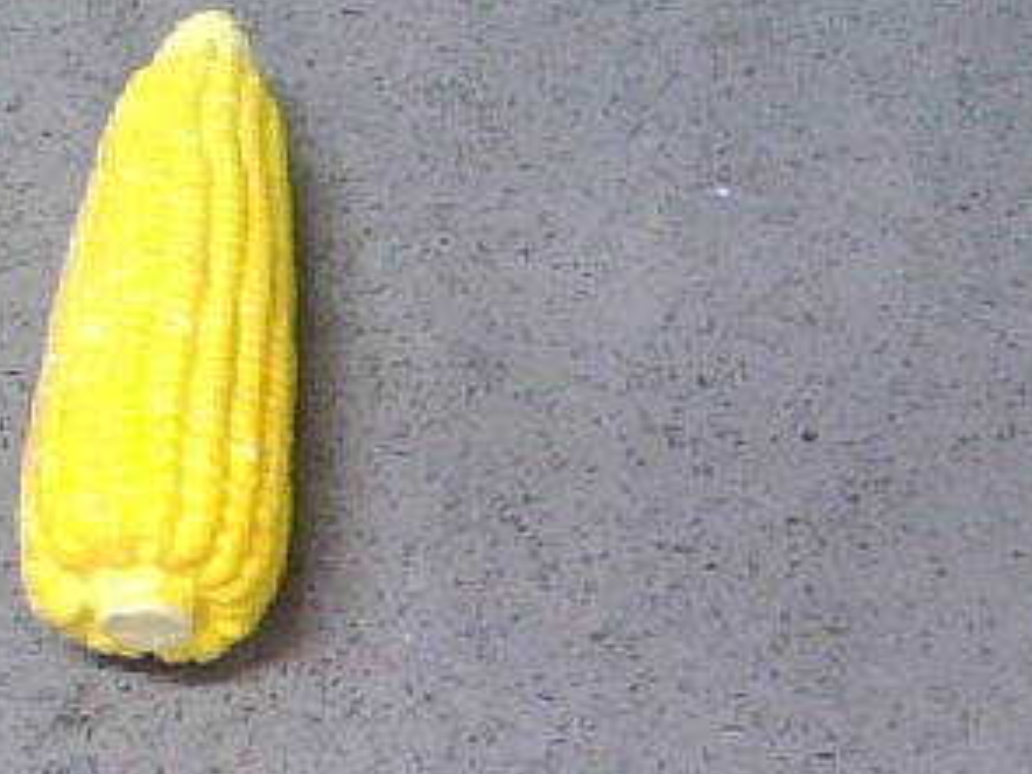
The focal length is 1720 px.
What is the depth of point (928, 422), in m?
0.378
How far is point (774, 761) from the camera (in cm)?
32.7
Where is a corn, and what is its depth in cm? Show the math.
Location: (159, 467)
Endpoints: (49, 330), (290, 339)
Apparent size = sqrt((290 - 49)^2 + (339 - 330)^2) = 241 px
Real size ≈ 4.8 cm
Distance from the camera = focal length * real size / apparent size = 1720 * 4.8 / 241 = 34.3 cm
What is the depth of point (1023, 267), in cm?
40.7
